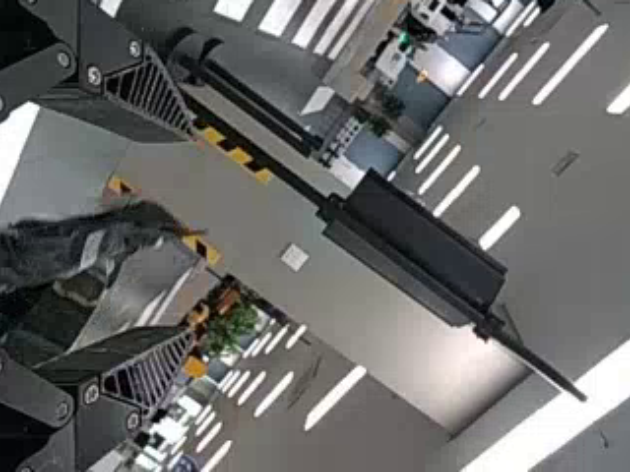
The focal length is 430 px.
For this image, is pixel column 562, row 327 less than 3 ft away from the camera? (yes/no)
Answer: No.
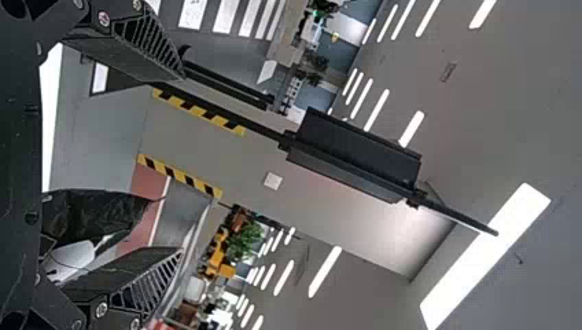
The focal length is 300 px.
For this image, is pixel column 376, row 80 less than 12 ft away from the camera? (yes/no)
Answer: No.
